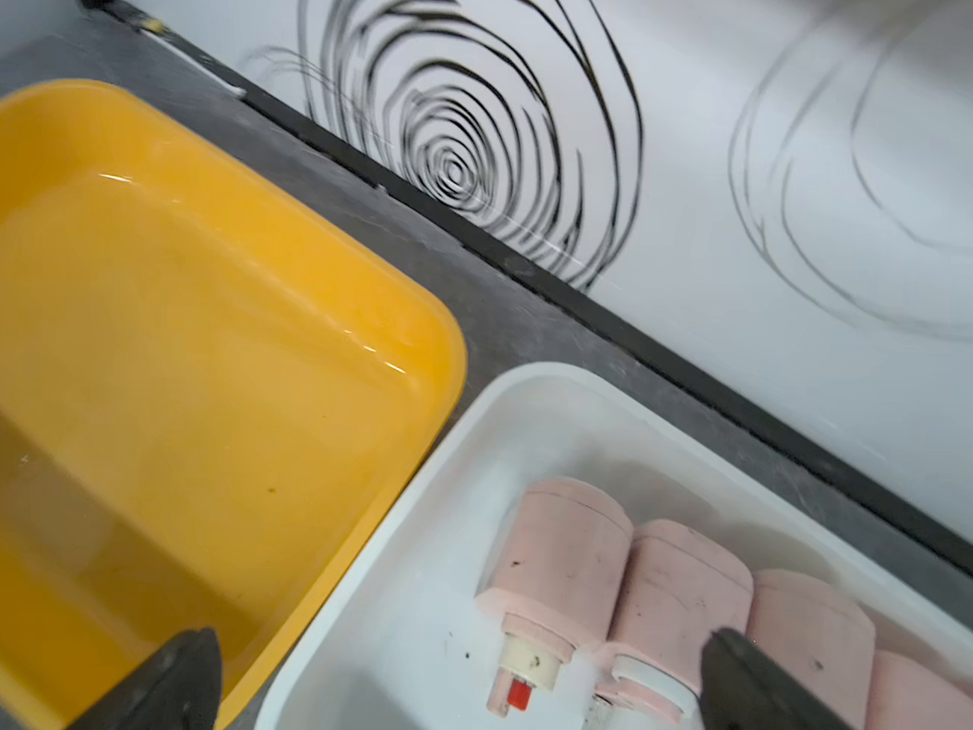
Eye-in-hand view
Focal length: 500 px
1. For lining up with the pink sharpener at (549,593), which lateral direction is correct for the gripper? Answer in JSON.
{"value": "right"}
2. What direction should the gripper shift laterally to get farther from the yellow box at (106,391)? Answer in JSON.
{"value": "right"}
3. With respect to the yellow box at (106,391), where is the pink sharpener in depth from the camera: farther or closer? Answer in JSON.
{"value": "closer"}
